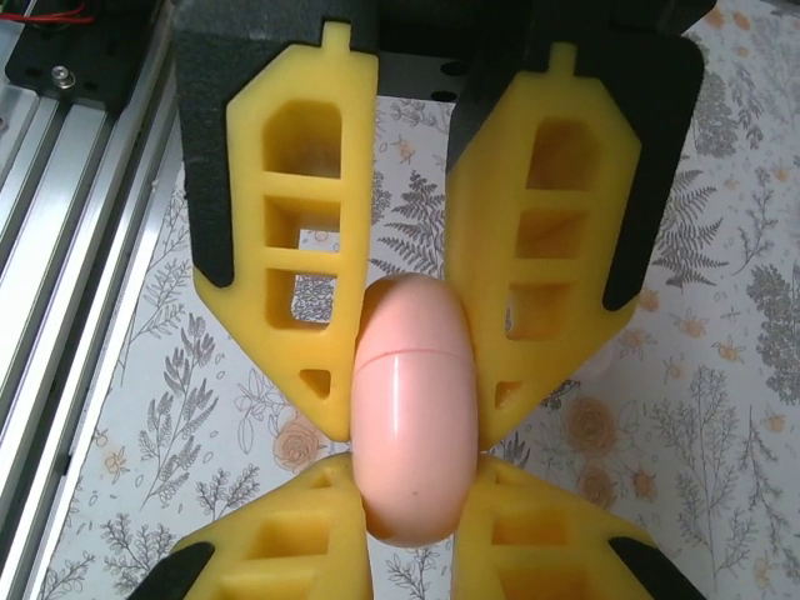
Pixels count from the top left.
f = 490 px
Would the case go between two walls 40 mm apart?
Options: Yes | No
Yes
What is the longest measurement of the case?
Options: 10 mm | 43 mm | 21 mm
43 mm
